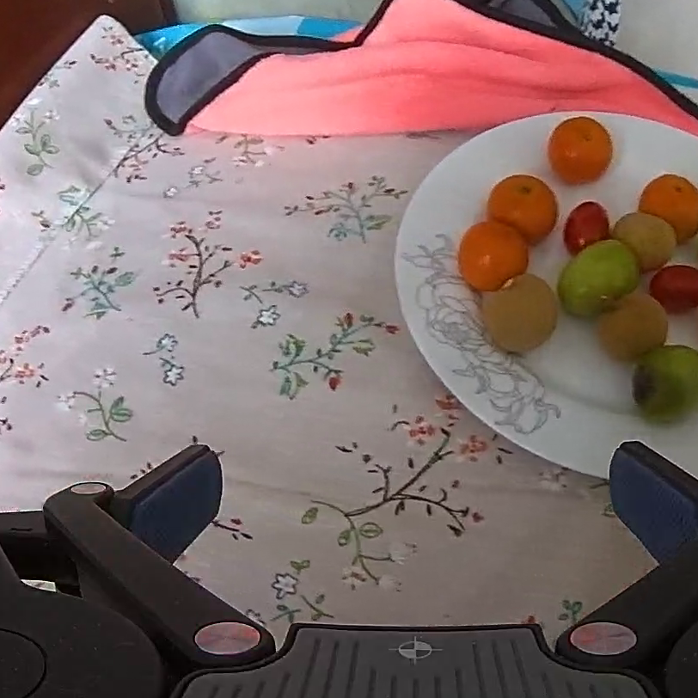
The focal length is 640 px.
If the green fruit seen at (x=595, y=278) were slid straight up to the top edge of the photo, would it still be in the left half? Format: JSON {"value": "no"}
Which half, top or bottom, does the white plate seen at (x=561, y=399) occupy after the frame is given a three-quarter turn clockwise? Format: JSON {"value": "top"}
